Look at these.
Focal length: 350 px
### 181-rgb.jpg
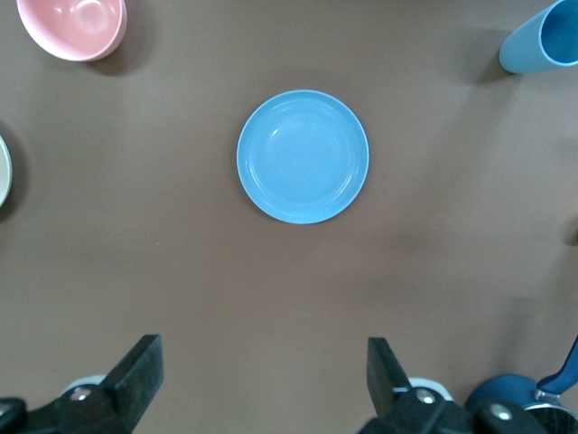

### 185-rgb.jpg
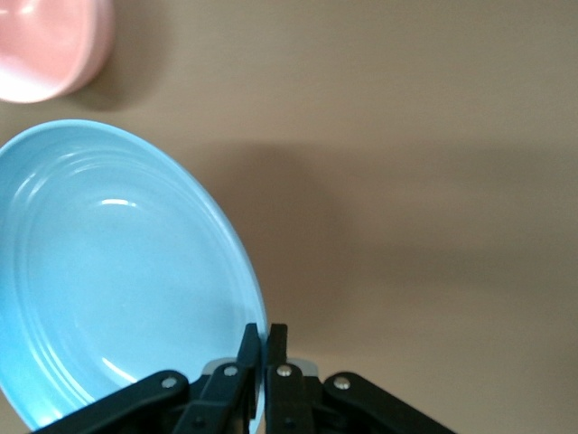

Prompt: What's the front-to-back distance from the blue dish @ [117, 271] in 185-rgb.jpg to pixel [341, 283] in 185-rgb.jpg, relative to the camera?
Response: Approx. 16 centimetres

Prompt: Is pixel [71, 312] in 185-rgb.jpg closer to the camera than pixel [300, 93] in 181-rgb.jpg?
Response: Yes

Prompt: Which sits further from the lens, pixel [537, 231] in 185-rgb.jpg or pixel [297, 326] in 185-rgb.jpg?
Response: Pixel [297, 326] in 185-rgb.jpg

